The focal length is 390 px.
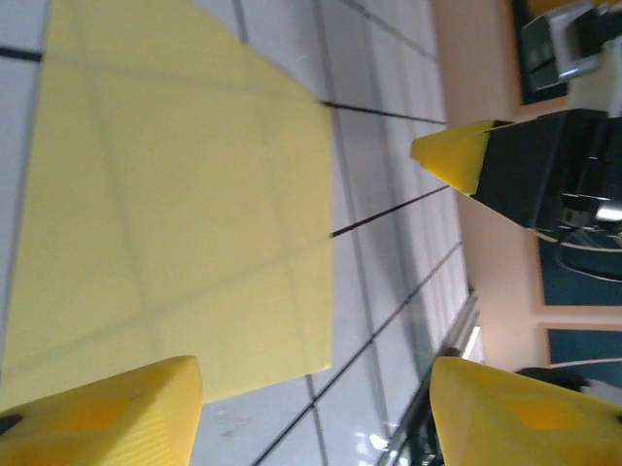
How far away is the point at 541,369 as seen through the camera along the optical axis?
421 mm

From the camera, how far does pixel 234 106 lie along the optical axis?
0.697 feet

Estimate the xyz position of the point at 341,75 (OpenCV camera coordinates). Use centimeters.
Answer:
(2.8, -13.6, 32.6)

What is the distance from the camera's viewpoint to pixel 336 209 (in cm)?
30.1

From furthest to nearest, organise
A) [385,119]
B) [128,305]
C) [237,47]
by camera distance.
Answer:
[385,119], [237,47], [128,305]

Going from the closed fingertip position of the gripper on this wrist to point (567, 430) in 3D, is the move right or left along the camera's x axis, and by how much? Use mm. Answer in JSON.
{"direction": "right", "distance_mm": 40}

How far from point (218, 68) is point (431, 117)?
1.439 feet

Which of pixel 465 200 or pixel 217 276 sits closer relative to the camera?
pixel 217 276

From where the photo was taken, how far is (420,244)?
1.543 ft

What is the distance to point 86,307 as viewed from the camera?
0.454 ft

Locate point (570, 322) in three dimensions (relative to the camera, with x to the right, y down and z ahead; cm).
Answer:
(45.5, 15.3, 66.4)

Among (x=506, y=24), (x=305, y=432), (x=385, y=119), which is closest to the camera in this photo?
(x=305, y=432)

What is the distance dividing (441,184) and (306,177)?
373mm

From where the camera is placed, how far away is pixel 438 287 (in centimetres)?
52.5

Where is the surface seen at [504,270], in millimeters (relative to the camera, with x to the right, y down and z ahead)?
(357, 64, 698)

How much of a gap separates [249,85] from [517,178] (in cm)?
15.6

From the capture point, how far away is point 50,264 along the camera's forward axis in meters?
0.130

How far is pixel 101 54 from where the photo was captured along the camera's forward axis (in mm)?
150

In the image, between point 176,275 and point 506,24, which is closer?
point 176,275

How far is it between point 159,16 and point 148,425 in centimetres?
17.8

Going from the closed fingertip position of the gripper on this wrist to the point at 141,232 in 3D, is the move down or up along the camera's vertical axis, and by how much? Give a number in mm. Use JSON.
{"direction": "up", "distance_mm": 35}

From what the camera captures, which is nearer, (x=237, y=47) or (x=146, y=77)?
(x=146, y=77)

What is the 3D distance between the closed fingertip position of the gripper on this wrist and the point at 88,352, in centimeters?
9.3

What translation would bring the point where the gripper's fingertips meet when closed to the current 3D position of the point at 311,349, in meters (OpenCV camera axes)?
(0.000, 0.043, 0.164)

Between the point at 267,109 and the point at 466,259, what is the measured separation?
0.600 m

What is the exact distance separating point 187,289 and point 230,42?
139 mm

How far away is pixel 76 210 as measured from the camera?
138 millimetres
